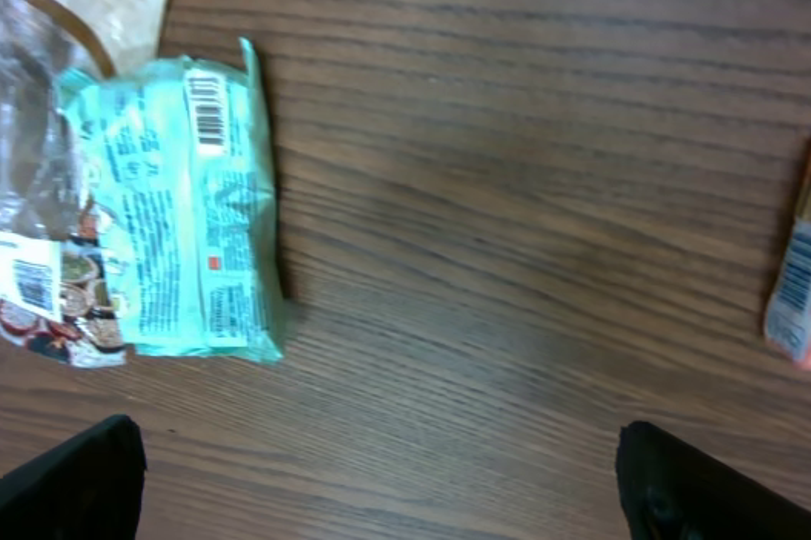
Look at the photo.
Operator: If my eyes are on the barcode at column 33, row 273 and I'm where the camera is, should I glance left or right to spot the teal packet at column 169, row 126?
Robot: right
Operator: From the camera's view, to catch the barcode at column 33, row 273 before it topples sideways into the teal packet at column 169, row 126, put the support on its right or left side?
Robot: right
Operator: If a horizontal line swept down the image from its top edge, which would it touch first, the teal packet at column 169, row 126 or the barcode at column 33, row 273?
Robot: the teal packet
